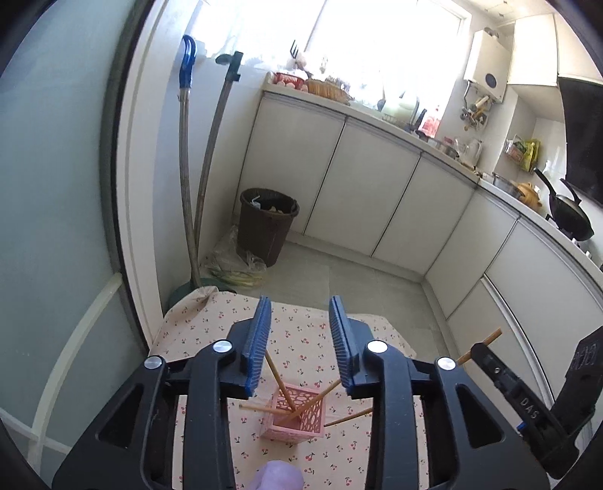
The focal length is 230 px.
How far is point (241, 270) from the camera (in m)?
0.942
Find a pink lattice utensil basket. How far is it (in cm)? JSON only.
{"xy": [308, 426], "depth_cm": 27.9}
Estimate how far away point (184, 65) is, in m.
0.291
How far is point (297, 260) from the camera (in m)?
1.202
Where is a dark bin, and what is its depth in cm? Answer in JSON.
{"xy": [262, 228], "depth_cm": 92.5}
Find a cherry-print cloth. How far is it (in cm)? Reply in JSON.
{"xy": [204, 315], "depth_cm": 46.0}
